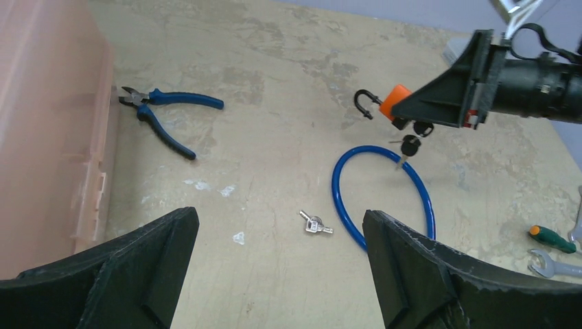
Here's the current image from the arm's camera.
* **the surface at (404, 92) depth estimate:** 37 cm
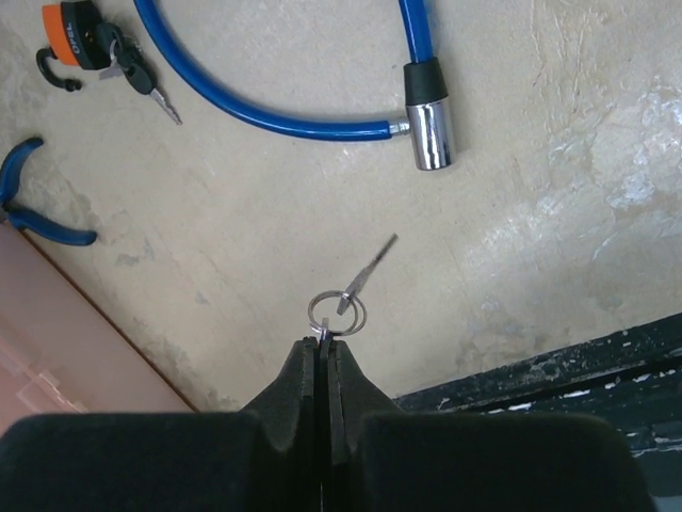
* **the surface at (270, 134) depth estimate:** 33 cm
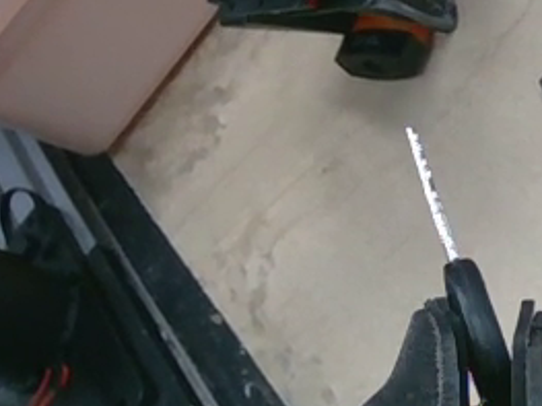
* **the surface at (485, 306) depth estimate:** 13 cm
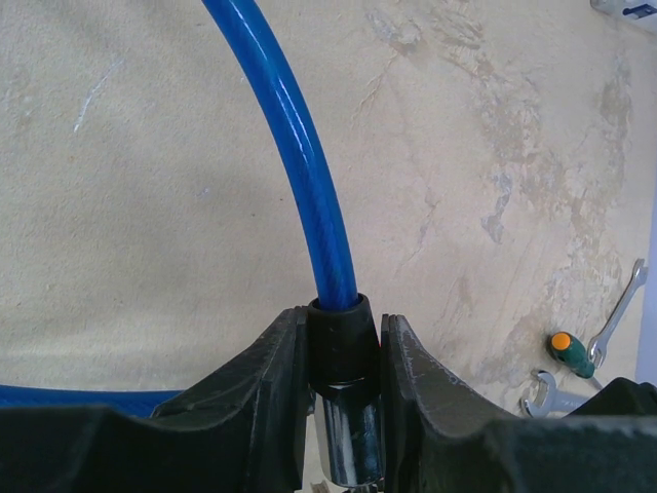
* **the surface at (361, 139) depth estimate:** 27 cm
